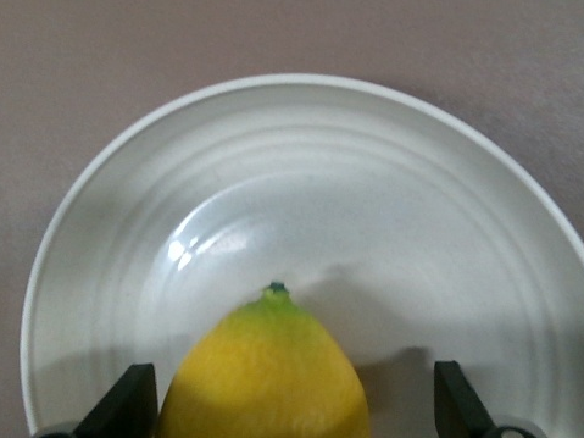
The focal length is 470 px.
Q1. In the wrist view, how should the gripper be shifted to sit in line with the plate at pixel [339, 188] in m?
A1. right 0.015 meters, then up 0.062 meters

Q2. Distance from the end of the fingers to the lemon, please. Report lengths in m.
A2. 0.049 meters

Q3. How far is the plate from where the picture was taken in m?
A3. 0.158 meters

